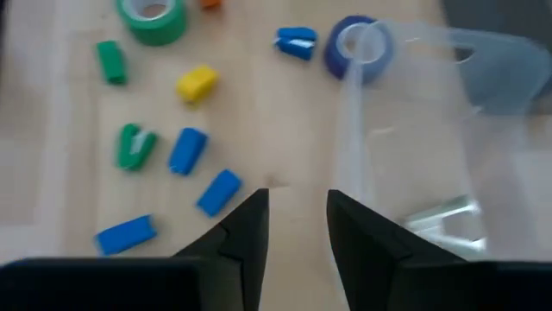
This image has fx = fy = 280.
**Question:** If the image were rotated 180 degrees in its own plane, which side of the blue stapler at <218, 191> would the blue roll at <353, 47> be on, right or left?
**Answer:** left

**Question:** If the robot exchanged the positions of the green stapler at <131, 144> and the blue roll at <353, 47>, would the blue roll at <353, 47> appear on the left or right of the green stapler at <131, 144>?
**Answer:** left

**Question:** In a horizontally flipped copy of this photo, which side would the blue stapler at <218, 191> be on compared with the green stapler at <131, 144>, left or right?
**Answer:** left

